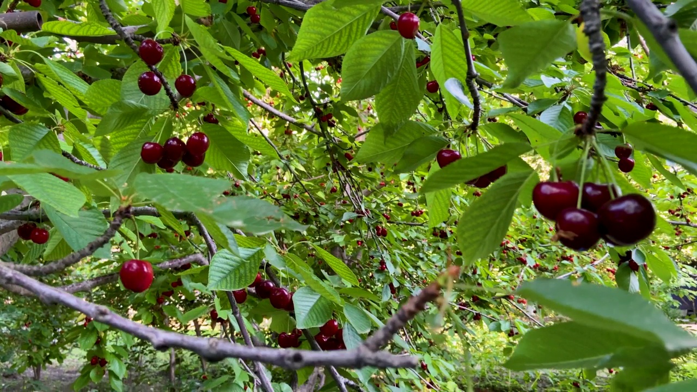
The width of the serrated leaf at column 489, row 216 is 50 mm.
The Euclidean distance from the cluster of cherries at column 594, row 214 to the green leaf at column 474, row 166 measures 66 mm.
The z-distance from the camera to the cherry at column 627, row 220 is 213 mm.
